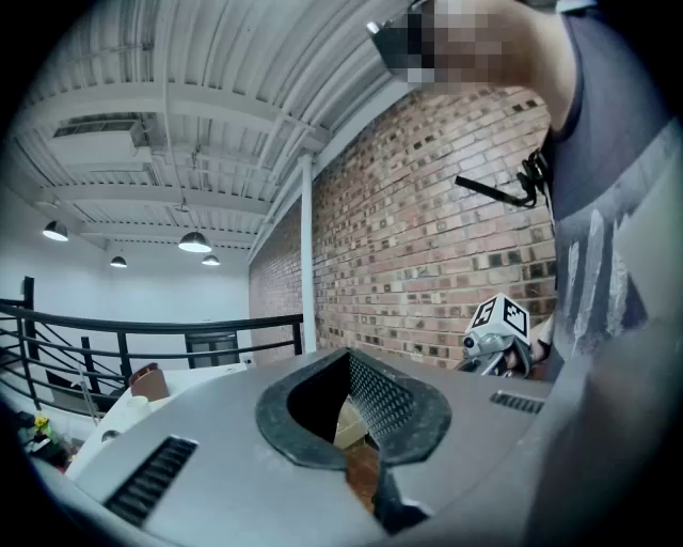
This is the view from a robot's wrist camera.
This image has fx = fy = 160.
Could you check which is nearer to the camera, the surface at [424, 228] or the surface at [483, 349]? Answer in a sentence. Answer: Of the surface at [424, 228] and the surface at [483, 349], the camera is closer to the surface at [483, 349].
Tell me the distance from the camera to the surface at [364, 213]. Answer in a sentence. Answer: Along the camera's viewing axis, the surface at [364, 213] is 97.7 cm out.
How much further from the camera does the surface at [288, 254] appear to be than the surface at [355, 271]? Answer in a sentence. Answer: The distance from the camera to the surface at [288, 254] exceeds that to the surface at [355, 271] by 101.5 cm.
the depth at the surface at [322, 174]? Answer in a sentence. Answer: The distance from the camera to the surface at [322, 174] is 141.5 cm.
